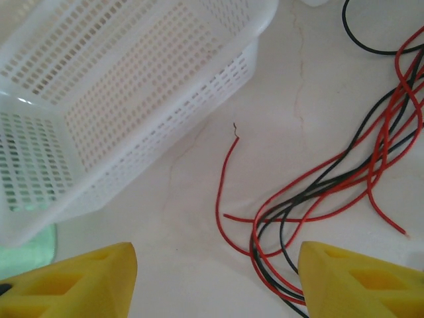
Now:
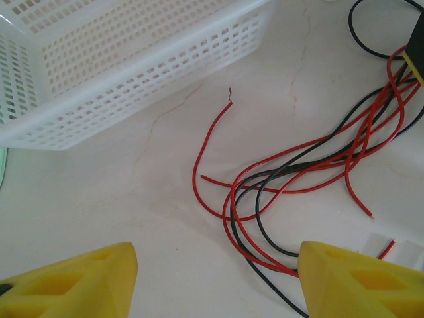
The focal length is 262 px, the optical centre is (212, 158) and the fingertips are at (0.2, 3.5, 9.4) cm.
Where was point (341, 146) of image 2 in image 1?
[359, 161]
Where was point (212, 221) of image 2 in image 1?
[241, 259]
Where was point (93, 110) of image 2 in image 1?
[118, 171]
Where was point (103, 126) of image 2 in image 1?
[128, 181]
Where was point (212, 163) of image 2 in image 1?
[232, 201]
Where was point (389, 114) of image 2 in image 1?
[406, 118]
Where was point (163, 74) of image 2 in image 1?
[172, 124]
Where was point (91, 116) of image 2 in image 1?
[116, 176]
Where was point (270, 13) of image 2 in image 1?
[255, 45]
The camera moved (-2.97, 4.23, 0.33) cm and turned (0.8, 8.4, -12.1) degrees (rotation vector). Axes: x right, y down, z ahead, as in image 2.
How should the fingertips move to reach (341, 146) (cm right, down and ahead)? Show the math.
In image 1: (359, 161)
Lens distortion: small
Without the rotation = (359, 161) rotated by (-0.8, -8.4, 12.1) degrees = (308, 189)
Disparity in y = 189 − 146 = 43 px
Pixels from centre = 189 − 158 = 31 px
Depth = (focal length × move down − pixels from centre × move ahead) / disparity = (262 × 4.23 − 31 × 0.33) / 43 = (1108.26 − 10.23) / 43 = 1098.03 / 43 = 25.5 cm
Right of the camera ≈ 12.8 cm
Down from the camera ≈ -1.2 cm
From the fingertips = (right, down, depth) − fingertips = (12.8, -1.2, 25.5) − (0.2, 3.5, 9.4) = (12.6, -4.7, 16.1) cm
Between the fingers? no
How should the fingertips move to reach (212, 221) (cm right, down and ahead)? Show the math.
In image 1: (241, 259)
Lens distortion: small
Without the rotation = (241, 259) rotated by (-0.8, -8.4, 12.1) degrees = (180, 263)
Disparity in y = 263 − 221 = 42 px
Pixels from centre = 263 − 158 = 105 px
Depth = (focal length × move down − pixels from centre × move ahead) / disparity = (262 × 4.23 − 105 × 0.33) / 42 = (1108.26 − 34.65) / 42 = 1073.61 / 42 = 25.6 cm
Right of the camera = (x − centre x) × depth / focal length = (212 − 212) × 25.6 / 262 = 0.0 cm
Down from the camera = (y − centre y) × depth / focal length = (221 − 158) × 25.6 / 262 = 6.2 cm
From the fingertips = (right, down, depth) − fingertips = (0.0, 6.2, 25.6) − (0.2, 3.5, 9.4) = (-0.2, 2.7, 16.2) cm
Between the fingers? no
